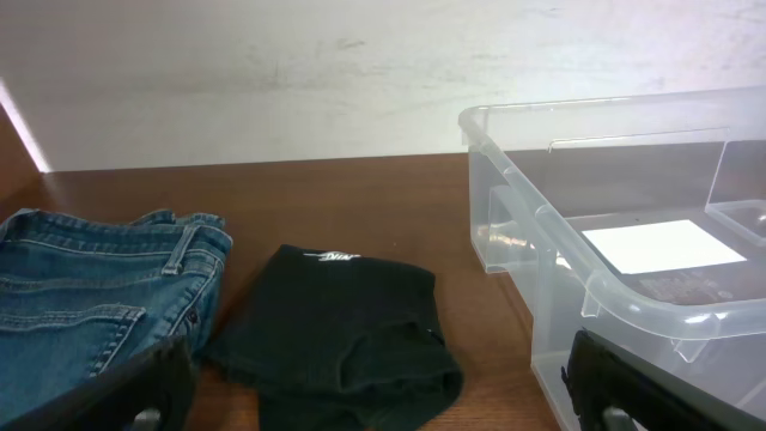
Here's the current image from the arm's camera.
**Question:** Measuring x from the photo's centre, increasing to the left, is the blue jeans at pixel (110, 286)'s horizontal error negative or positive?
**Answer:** Positive

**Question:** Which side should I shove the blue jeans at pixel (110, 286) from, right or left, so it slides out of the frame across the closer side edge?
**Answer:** Right

